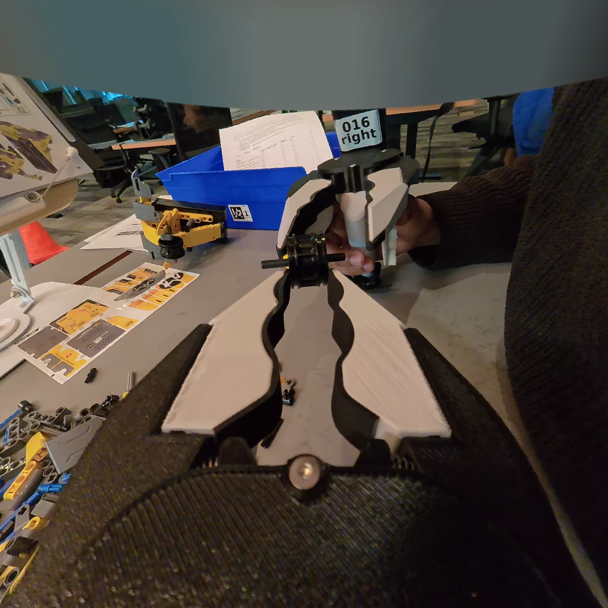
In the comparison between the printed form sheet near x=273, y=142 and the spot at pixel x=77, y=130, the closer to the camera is the printed form sheet near x=273, y=142.
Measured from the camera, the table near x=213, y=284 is 0.370 m away.
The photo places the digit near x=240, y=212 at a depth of 0.464 m.
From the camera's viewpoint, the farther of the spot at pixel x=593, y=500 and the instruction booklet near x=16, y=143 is the instruction booklet near x=16, y=143.
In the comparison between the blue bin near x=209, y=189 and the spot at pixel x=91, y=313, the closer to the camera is the spot at pixel x=91, y=313.
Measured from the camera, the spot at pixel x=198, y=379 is 0.076 m away.
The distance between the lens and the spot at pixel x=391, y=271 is 0.328 m.
